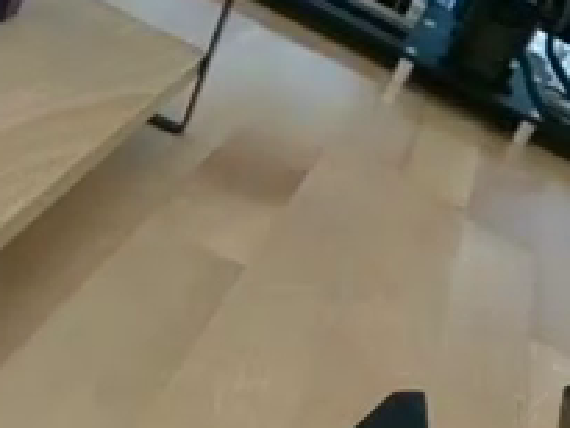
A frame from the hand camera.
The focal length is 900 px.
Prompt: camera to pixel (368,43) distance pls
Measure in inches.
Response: In camera coordinates, pixel (368,43) has a depth of 28.7 in.

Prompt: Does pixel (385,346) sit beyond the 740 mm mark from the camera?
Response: Nope

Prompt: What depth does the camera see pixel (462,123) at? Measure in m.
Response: From where the picture was taken, pixel (462,123) is about 0.689 m away.

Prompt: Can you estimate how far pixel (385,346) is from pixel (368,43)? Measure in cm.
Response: The real-world distance between pixel (368,43) and pixel (385,346) is approximately 39.0 cm.

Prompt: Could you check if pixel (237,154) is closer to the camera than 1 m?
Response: Yep

